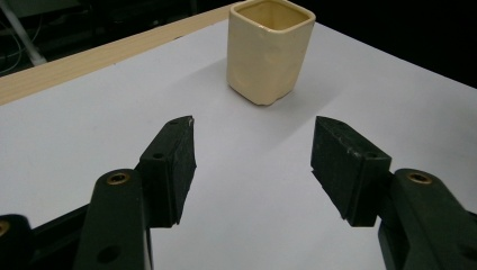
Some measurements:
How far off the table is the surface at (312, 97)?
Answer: 0.0 inches
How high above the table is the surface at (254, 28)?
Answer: 4.1 inches
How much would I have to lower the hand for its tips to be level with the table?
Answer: 5.6 inches
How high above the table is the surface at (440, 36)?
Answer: 1.0 inches
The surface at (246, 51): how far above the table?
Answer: 2.9 inches
